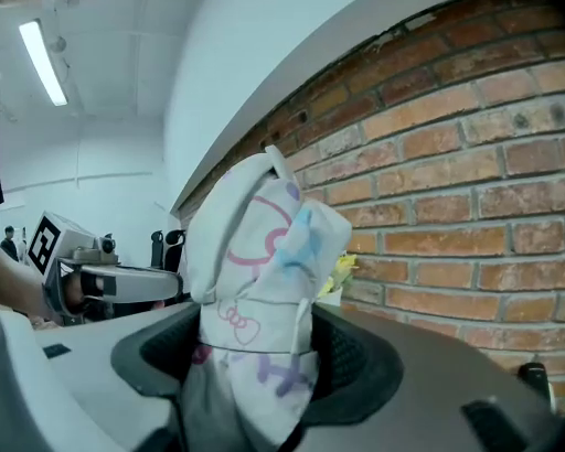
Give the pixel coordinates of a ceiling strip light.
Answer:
(40, 62)

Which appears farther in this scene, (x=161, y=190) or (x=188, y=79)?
(x=161, y=190)

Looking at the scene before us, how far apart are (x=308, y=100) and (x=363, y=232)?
367mm

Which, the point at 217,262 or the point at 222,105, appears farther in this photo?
the point at 222,105

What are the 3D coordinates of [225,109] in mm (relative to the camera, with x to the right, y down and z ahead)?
(-176, -384, 454)

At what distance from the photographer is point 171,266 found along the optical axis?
1373 millimetres

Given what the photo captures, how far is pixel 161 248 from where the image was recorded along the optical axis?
182.0 centimetres

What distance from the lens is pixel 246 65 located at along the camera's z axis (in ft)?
1.10

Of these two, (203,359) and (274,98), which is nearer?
(203,359)

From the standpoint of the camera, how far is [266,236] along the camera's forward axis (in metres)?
0.08

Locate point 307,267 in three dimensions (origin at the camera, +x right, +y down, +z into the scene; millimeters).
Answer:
(12, 20, 82)

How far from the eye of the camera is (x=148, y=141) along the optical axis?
1909mm

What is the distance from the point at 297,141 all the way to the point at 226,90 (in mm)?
299

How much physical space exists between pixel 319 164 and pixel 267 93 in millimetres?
229

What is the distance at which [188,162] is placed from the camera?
889 mm

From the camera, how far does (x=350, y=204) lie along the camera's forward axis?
1.212 feet

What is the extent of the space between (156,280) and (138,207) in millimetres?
2655

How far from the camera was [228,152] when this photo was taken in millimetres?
755
